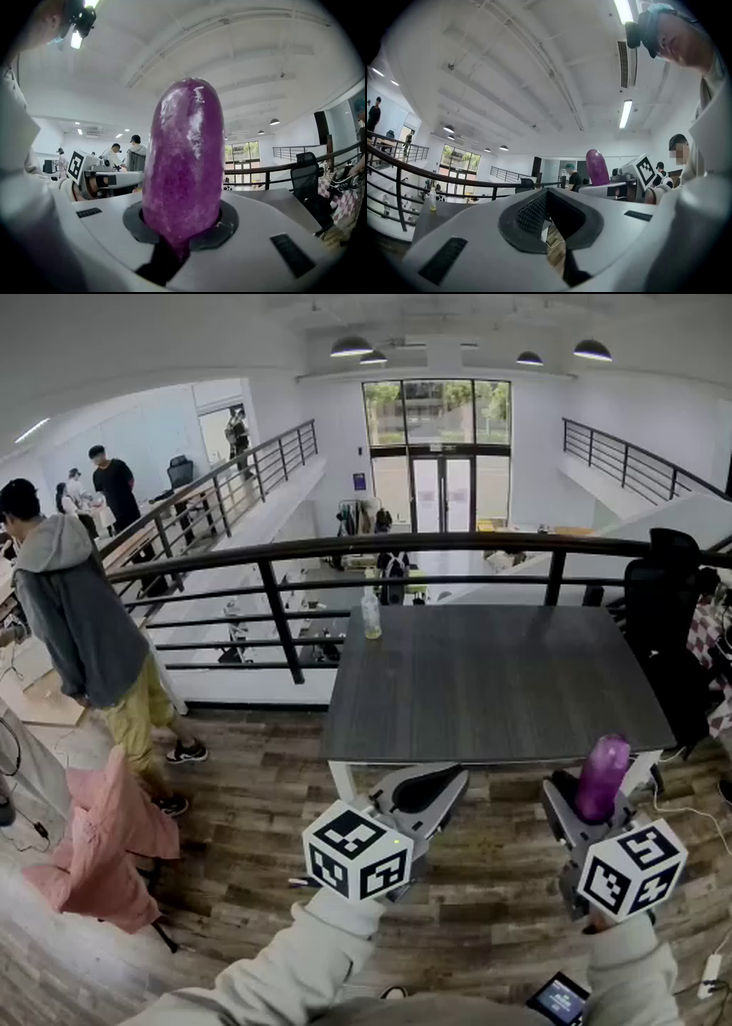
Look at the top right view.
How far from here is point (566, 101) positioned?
96.99 inches

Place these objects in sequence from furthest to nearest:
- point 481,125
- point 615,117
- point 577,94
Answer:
1. point 481,125
2. point 615,117
3. point 577,94

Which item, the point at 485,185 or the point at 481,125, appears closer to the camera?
the point at 485,185

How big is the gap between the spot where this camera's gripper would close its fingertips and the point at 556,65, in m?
2.35

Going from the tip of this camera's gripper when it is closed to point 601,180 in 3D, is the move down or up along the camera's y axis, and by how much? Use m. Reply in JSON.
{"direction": "down", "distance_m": 0.035}

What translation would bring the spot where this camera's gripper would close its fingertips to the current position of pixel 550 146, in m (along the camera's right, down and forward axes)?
(0.110, 0.074, 4.242)

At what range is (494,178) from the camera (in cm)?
492.5

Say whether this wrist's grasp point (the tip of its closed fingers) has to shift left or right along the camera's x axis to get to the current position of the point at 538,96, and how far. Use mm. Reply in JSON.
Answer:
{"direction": "left", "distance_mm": 335}

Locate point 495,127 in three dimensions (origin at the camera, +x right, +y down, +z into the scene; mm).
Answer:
(-3058, -934, 4382)

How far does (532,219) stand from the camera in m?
0.07

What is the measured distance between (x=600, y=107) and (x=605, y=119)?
71.7 cm

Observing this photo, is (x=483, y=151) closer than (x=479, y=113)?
No

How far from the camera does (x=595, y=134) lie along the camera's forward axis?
11.407ft

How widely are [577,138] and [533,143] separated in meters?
2.43

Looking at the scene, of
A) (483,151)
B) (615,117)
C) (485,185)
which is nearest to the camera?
(485,185)

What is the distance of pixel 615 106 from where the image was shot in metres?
2.31

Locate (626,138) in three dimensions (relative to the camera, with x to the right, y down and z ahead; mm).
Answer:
(3236, -228, 2813)

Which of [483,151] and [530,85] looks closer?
[530,85]

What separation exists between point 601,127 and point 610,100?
4.975 feet

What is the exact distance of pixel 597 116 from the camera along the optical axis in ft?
9.71

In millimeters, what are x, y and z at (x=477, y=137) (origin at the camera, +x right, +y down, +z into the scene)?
(-4866, -457, 4906)

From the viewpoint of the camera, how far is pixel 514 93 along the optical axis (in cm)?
259.8

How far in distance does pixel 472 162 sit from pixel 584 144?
7.02 m

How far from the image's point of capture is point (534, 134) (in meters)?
5.04

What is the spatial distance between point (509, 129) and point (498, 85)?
2.58 m

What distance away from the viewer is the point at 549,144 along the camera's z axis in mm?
4407

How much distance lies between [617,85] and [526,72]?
2.52 m
